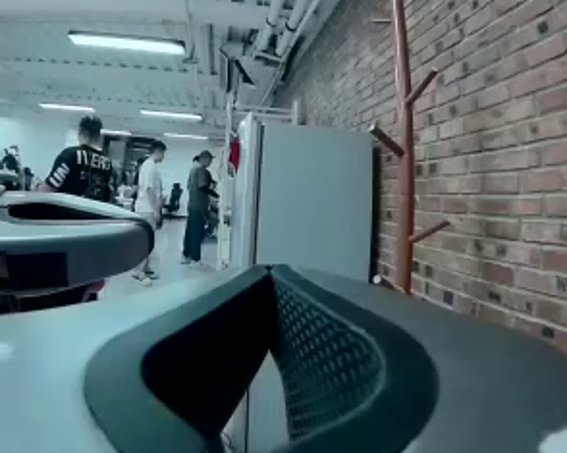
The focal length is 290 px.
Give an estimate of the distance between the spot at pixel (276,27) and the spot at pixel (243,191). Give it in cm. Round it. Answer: 172 centimetres
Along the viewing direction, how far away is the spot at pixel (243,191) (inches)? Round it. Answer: 44 inches
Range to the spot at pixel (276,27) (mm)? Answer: 1993 millimetres
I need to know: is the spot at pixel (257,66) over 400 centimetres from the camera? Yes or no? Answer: No
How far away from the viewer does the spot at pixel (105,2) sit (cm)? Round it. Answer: 185 centimetres
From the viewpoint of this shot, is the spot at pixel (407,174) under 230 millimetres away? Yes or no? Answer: No
